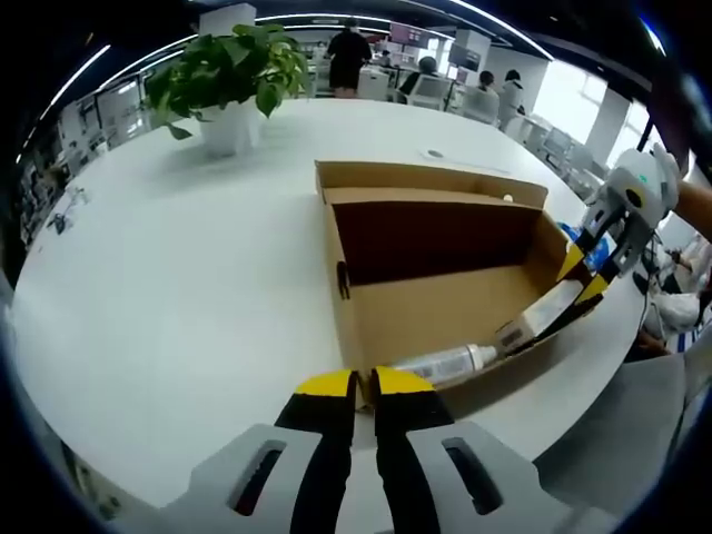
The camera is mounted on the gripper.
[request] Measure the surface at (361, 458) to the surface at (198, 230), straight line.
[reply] About 33.5 cm, straight-line.
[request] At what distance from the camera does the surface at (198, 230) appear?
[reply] It's 27.0 cm away.
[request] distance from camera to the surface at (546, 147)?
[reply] It's roughly 308.6 cm from the lens.
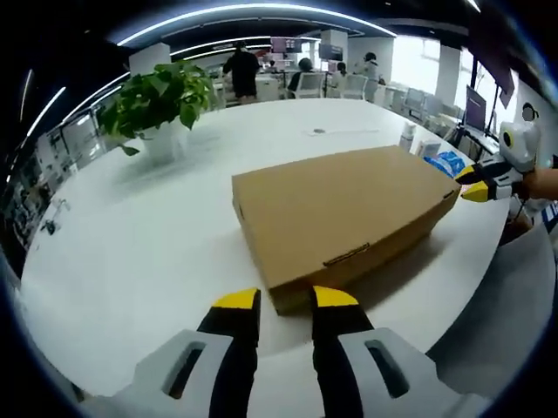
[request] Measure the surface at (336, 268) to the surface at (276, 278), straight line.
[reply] About 4.5 cm, straight-line.
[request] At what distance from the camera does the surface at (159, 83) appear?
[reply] It's 26.4 cm away.
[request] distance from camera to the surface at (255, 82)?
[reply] It's roughly 246.8 cm from the lens.
